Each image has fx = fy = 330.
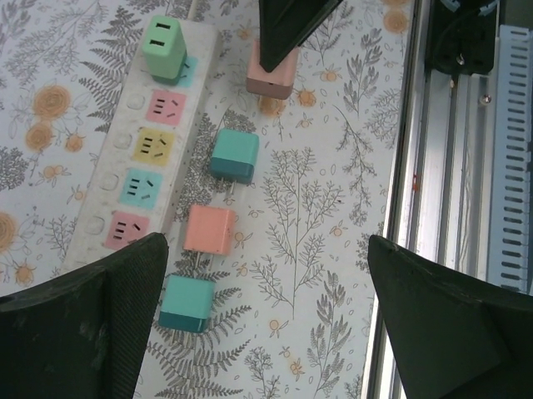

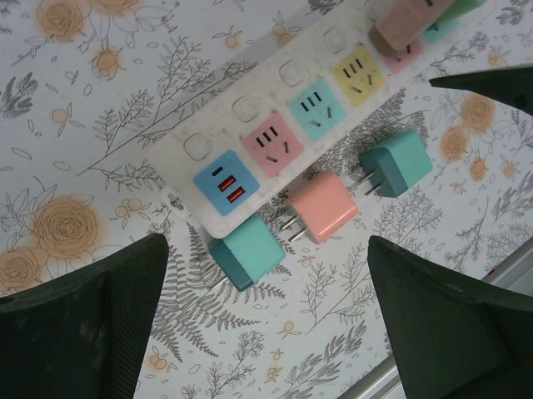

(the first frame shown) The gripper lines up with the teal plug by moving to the left.
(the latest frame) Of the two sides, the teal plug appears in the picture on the right.
